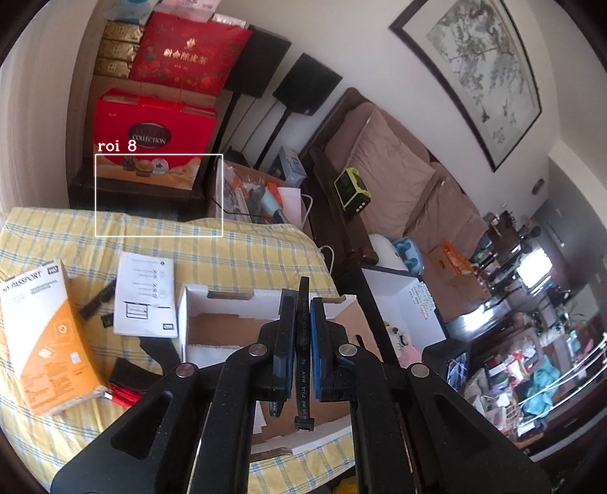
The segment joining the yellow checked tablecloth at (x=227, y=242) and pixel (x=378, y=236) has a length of 73 cm.
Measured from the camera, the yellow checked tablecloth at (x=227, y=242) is 36 cm away.
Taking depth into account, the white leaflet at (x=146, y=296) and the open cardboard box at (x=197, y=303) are 7 cm apart.
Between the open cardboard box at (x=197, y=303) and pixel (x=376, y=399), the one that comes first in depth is pixel (x=376, y=399).
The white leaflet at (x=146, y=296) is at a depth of 22 cm.
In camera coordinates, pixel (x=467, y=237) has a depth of 157 cm.
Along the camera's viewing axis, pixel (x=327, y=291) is 41 cm out.
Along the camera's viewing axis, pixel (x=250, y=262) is 36 cm out.
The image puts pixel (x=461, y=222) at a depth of 144 cm.
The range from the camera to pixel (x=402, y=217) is 111 cm.
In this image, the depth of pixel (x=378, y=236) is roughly 94 cm.
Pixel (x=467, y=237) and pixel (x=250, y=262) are 187 cm apart.
